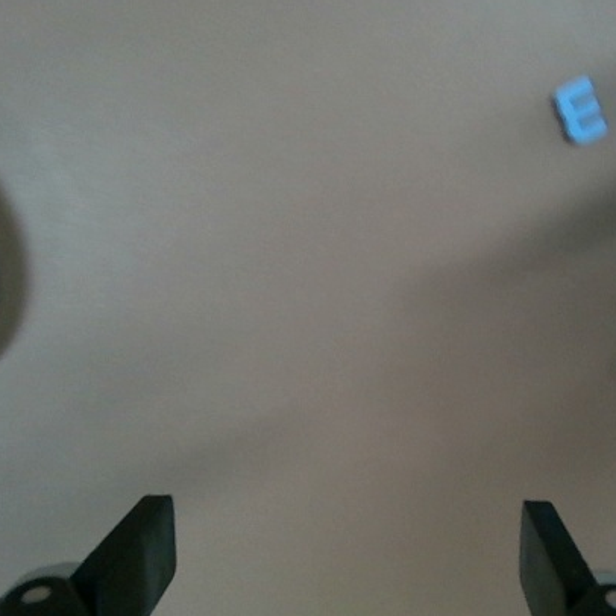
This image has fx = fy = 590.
Would a ruler show the blue letter seen at <574, 99> as wider than 10 mm? True or false?

True.

How long does the blue letter seen at <574, 99> measure from end to end? (in mm) Reply in plain English.

It's 40 mm long.

What's the depth to the blue letter seen at <574, 99>? (in mm) Reply in plain English.

384 mm or so.

